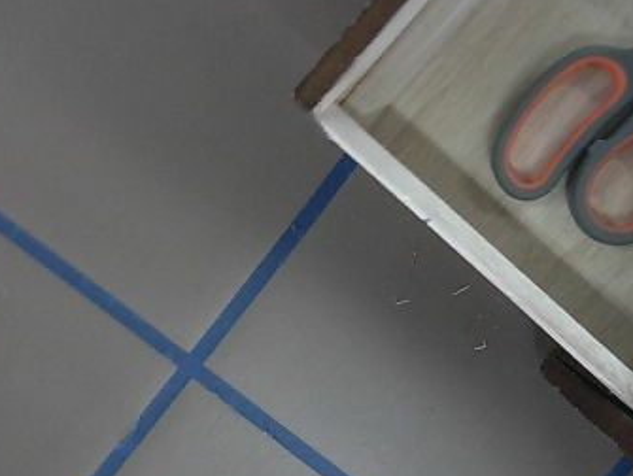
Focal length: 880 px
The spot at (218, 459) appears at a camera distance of 50.7 cm.
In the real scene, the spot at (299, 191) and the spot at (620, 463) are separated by 24.5 cm, point to point.
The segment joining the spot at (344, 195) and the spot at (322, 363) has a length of 9.6 cm.
